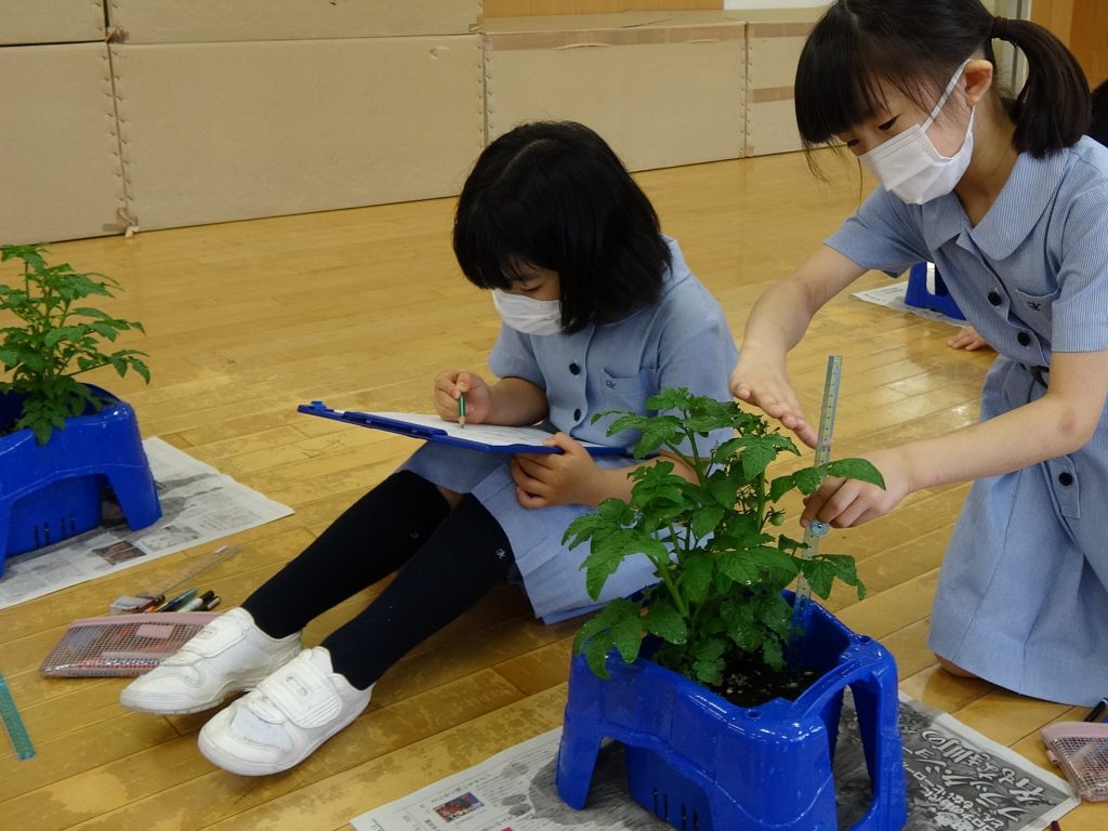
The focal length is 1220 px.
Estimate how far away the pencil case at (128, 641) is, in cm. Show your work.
Opposite edges: (40, 670), (216, 615)
Physical size parallel to the image plane: about 21.4 cm
Size in the image = sqrt((216 - 40)^2 + (670 - 615)^2) = 184 px
Distance = focal length * physical size / size in the image = 1220 * 21.4 / 184 = 141.9 cm
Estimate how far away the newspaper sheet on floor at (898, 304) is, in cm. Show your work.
Opposite edges: (851, 294), (963, 321)
Physical size parallel to the image plane: about 27.5 cm
Size in the image = sqrt((963 - 851)^2 + (321 - 294)^2) = 115 px
Distance = focal length * physical size / size in the image = 1220 * 27.5 / 115 = 291.7 cm
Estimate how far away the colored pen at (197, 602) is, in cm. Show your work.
Opposite edges: (177, 611), (215, 593)
Physical size parallel to the image plane: about 5.2 cm
Size in the image = sqrt((215 - 177)^2 + (611 - 593)^2) = 42 px
Distance = focal length * physical size / size in the image = 1220 * 5.2 / 42 = 151.0 cm
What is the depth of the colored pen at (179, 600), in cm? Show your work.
Opposite edges: (161, 612), (197, 588)
Physical size parallel to the image plane: about 5.2 cm
Size in the image = sqrt((197 - 161)^2 + (612 - 588)^2) = 43 px
Distance = focal length * physical size / size in the image = 1220 * 5.2 / 43 = 147.5 cm
